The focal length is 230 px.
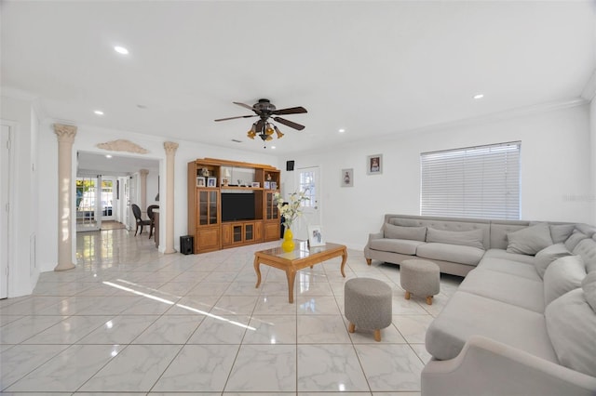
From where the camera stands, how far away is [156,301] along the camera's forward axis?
8.95 feet

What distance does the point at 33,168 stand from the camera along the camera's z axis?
315cm

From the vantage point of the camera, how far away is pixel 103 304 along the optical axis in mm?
2645

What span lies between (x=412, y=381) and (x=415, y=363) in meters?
0.21

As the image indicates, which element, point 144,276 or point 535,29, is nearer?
point 535,29

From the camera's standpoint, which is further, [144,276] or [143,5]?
[144,276]

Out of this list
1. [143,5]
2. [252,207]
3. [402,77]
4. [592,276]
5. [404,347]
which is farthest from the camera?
[252,207]

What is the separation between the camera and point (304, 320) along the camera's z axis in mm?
2312

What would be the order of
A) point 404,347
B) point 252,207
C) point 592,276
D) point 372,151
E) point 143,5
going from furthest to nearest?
1. point 252,207
2. point 372,151
3. point 404,347
4. point 143,5
5. point 592,276

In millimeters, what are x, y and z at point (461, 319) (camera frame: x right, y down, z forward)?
(1023, 760, 1458)

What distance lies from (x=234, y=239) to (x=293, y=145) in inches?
107

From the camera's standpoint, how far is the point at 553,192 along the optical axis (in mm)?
3254

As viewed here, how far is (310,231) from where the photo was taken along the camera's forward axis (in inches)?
138

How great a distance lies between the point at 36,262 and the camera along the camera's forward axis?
3.41 metres

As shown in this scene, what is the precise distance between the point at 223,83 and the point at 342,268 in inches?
115

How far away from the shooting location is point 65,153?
385 centimetres

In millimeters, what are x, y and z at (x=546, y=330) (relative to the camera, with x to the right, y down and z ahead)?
(1428, 764, 1341)

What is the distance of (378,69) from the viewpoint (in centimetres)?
230

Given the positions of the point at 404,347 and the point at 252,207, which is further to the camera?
the point at 252,207

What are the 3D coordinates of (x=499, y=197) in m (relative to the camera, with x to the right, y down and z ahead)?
(3.18, -0.01, 3.67)

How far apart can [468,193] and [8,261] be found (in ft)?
21.3

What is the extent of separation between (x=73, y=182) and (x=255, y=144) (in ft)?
11.2

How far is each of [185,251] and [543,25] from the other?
580 centimetres
